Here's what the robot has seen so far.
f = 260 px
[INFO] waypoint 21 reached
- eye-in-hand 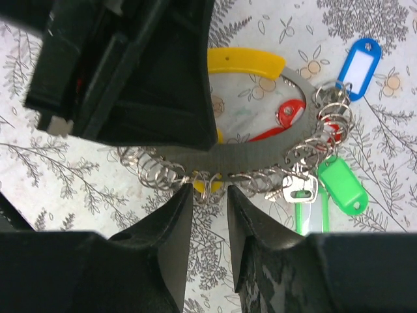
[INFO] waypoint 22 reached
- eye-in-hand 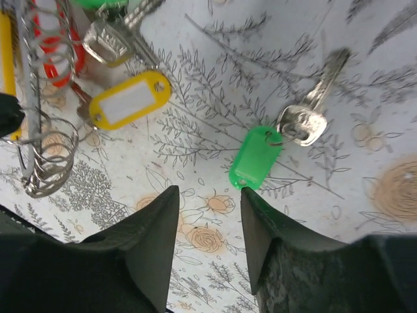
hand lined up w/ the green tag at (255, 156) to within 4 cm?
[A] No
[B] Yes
[B] Yes
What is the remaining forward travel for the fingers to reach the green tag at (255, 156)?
1.7 cm
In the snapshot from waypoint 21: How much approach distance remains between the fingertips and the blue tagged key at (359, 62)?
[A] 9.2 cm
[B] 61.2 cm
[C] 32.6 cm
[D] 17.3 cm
[A] 9.2 cm
